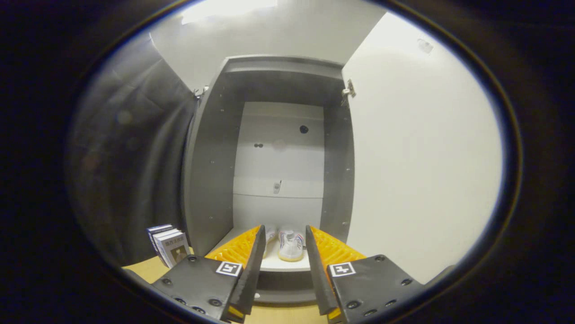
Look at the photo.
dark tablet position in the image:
can't see any dark tablet
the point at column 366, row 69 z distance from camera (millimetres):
204
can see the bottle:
no
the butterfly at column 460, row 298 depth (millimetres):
not visible
